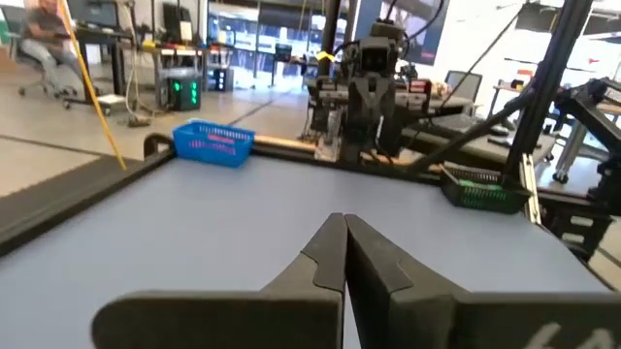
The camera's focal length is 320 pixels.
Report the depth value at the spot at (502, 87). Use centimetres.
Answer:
356.6 cm
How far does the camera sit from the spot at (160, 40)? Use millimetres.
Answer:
4551 mm
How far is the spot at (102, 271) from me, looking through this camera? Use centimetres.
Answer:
32.3 cm
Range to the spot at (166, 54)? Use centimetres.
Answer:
458.9 cm
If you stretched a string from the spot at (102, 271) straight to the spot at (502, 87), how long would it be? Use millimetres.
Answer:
4179 mm
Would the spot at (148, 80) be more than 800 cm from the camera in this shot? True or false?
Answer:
false
